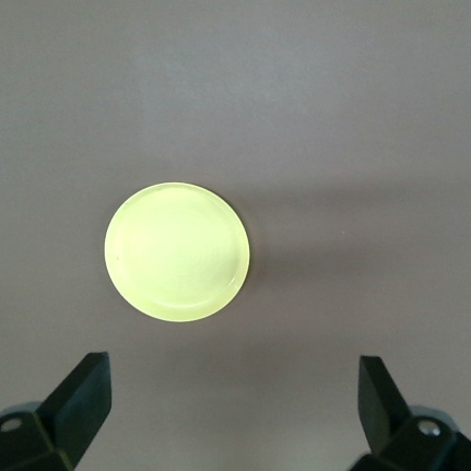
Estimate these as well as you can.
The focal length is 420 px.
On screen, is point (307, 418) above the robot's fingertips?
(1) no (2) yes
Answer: (1)
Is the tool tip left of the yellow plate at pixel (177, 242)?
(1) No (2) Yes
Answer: (1)
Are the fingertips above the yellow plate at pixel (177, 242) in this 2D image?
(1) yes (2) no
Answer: (2)
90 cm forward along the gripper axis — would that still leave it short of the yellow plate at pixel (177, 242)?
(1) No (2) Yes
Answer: (1)
